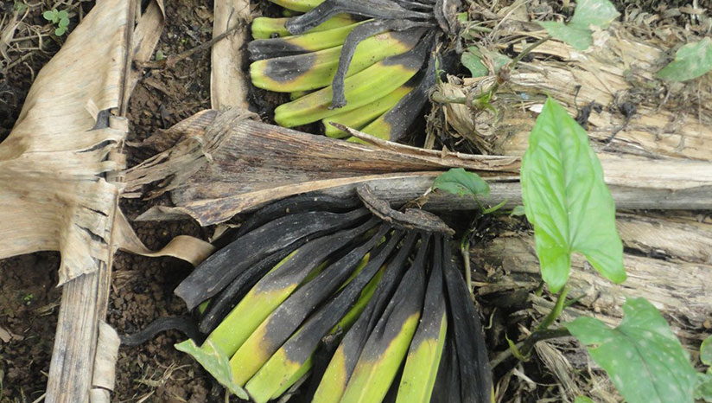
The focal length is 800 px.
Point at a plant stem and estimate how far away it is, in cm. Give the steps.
Pixel: (529, 344)
Endpoints: (490, 362), (565, 329)
Apparent size = √((565 - 490)² + (362 - 329)²) = 82 px
Real size ≈ 6.3 cm
Distance from the camera = focal length × real size / apparent size = 800 × 6.3 / 82 = 61.5 cm
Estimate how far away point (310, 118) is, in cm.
70.4
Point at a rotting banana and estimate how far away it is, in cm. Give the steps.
Pixel: (326, 64)
Endpoints: (253, 81), (419, 38)
Apparent size = √((419 - 253)² + (81 - 38)²) = 171 px
Real size ≈ 15.1 cm
Distance from the camera = focal length × real size / apparent size = 800 × 15.1 / 171 = 70.6 cm
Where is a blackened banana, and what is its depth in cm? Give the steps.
Pixel: (257, 250)
Endpoints: (174, 291), (365, 208)
Apparent size = √((365 - 174)² + (291 - 208)²) = 208 px
Real size ≈ 16.6 cm
Distance from the camera = focal length × real size / apparent size = 800 × 16.6 / 208 = 63.8 cm
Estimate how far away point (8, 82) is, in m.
0.656
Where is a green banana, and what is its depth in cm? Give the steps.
Pixel: (278, 289)
Endpoints: (214, 344), (371, 220)
Apparent size = √((371 - 214)² + (344 - 220)²) = 200 px
Real size ≈ 15.7 cm
Distance from the camera = focal length × real size / apparent size = 800 × 15.7 / 200 = 62.8 cm
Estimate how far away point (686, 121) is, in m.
0.703
